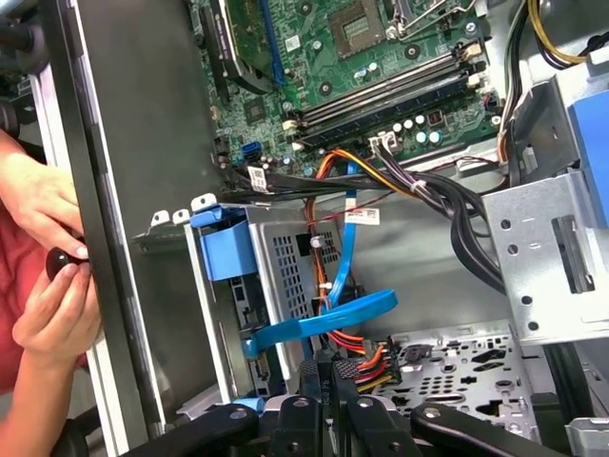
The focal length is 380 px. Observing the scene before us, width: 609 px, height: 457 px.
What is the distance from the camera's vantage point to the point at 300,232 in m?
0.267

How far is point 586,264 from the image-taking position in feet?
0.446

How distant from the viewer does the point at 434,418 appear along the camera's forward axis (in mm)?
103

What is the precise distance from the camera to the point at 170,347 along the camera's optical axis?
256mm

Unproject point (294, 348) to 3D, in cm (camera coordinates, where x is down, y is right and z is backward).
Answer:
(6.6, -0.4, -21.3)

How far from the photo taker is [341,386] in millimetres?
133

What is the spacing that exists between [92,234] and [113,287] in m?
0.035

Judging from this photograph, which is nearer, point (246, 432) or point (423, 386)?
point (246, 432)

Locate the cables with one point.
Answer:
[374,361]

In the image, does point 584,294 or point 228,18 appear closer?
point 584,294

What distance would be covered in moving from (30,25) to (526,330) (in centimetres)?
66.9

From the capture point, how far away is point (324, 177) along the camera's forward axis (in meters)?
0.287

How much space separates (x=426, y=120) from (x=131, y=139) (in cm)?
21.7

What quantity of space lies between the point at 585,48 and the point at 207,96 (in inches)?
12.37

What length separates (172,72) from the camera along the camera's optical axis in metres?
0.336

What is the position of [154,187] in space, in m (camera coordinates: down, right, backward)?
(-0.033, -0.107, -0.273)

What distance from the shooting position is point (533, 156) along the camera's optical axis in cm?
21.8

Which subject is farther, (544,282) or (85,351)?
(85,351)
